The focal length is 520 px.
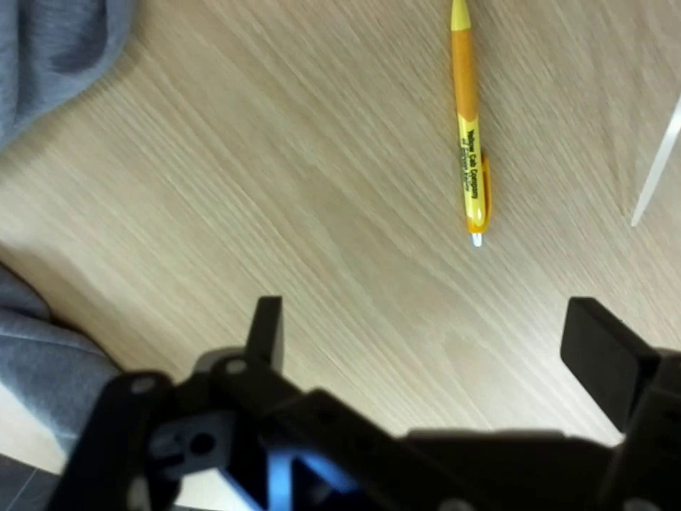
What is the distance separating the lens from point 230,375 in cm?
11.1

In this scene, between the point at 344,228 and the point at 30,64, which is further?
the point at 344,228

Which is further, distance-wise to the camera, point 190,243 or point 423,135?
point 190,243

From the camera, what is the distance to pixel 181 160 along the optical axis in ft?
1.064

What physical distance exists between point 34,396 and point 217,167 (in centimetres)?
23.8

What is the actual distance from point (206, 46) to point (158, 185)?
9.9 centimetres

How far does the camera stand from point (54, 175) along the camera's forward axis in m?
0.343

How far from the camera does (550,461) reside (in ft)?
0.297

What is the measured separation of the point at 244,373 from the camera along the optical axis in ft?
0.367

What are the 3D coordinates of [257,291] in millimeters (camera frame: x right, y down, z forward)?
(-60, 26, 376)

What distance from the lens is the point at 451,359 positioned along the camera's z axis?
387mm

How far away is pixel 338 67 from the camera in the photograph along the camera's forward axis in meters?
0.280

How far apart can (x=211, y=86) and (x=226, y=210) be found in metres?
0.081

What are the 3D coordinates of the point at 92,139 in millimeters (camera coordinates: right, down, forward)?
(-156, -73, 324)

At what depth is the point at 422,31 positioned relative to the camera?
0.265 meters

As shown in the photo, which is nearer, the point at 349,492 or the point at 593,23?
the point at 349,492

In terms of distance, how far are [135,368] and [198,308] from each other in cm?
10.2

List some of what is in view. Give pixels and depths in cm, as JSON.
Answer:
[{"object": "whole pen", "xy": [469, 128], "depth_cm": 28.2}]
